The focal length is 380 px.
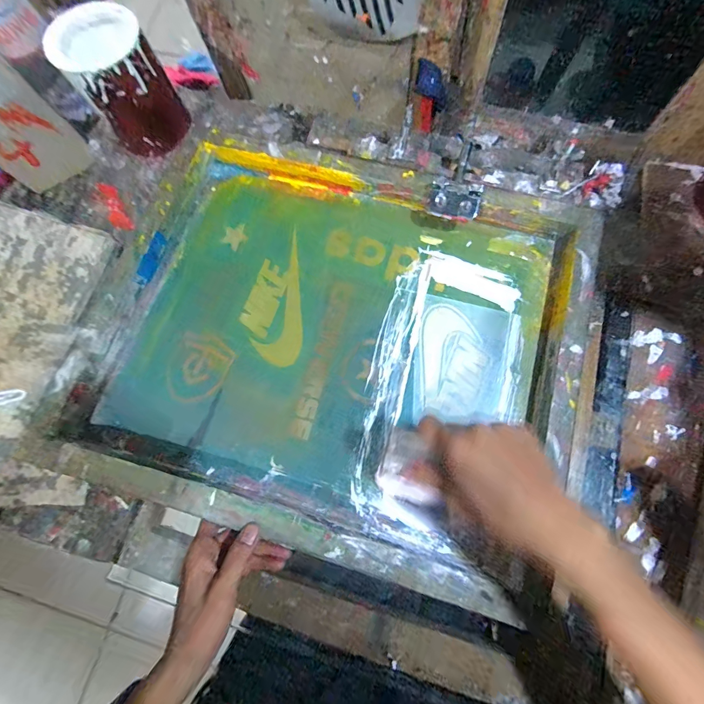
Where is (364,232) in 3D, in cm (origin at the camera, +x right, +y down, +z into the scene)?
(1.9, -16.6, 51.0)

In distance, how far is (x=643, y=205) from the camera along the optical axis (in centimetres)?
50.0

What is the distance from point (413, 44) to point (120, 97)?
1.270 feet

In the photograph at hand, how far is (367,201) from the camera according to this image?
52.3 centimetres

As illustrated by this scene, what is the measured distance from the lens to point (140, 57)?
45.6cm

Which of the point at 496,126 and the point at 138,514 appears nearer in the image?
the point at 138,514

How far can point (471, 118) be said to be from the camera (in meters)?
0.674

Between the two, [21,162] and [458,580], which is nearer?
[458,580]

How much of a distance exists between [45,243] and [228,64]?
0.396m

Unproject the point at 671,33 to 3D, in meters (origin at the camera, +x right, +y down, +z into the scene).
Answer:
(0.469, -0.466, 0.506)

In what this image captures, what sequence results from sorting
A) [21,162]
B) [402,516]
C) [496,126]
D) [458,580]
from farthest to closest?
[496,126], [21,162], [402,516], [458,580]

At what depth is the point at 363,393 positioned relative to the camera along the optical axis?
0.457 meters

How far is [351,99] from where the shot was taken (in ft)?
1.982

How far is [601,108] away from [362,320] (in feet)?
1.873

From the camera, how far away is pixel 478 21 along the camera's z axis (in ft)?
1.626

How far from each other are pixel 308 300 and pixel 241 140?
24.7cm

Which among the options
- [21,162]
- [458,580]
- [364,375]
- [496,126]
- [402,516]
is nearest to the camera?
[458,580]

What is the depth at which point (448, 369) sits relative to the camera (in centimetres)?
45.6

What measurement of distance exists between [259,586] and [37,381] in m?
0.339

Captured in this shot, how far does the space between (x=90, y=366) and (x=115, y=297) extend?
3.34 inches

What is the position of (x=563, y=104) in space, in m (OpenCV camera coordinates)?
(0.370, -0.434, 0.620)

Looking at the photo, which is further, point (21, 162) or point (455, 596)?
point (21, 162)

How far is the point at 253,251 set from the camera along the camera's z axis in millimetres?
514
